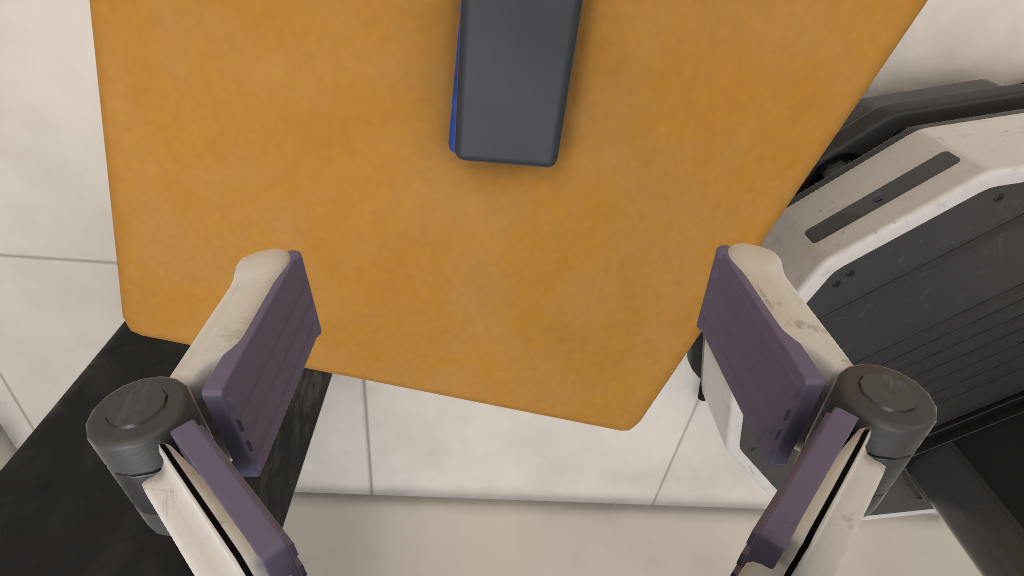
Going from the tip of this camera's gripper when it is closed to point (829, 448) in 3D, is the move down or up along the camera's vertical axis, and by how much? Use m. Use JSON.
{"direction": "down", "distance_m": 0.024}

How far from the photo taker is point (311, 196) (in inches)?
11.59

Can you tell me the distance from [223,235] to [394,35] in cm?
14.7

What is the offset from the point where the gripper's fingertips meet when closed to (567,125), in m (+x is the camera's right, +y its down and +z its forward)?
(0.028, -0.080, 0.139)

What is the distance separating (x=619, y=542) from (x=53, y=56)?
3.894ft

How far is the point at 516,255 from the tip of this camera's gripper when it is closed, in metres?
0.184

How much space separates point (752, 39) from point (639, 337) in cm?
18.1

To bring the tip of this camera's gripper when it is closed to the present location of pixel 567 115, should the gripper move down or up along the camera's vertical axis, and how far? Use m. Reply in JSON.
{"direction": "up", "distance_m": 0.084}

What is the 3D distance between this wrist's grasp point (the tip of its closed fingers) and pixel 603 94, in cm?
16.6

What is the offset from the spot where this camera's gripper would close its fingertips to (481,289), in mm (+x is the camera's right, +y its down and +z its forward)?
(-18, 1, 197)

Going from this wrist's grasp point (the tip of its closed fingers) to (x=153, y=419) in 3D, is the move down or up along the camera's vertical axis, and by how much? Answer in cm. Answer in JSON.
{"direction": "down", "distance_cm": 2.0}

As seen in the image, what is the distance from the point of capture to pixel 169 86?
25.9 cm

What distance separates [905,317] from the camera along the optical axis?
1.890 feet

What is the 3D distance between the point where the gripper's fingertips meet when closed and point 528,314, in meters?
0.210

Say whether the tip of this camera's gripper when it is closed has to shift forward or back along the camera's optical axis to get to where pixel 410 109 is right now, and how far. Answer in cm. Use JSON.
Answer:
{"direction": "forward", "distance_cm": 13.2}

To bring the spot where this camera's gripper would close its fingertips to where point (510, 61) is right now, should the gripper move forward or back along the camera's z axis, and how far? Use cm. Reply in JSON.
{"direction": "forward", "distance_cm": 10.2}

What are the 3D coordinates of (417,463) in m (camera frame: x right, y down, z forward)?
(-0.187, 0.347, 1.103)

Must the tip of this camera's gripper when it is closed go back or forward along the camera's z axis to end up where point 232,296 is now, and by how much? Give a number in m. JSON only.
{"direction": "back", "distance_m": 0.023}

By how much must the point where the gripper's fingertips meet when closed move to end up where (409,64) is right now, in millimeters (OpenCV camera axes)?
(-47, -103, 120)

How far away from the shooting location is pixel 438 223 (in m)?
0.306
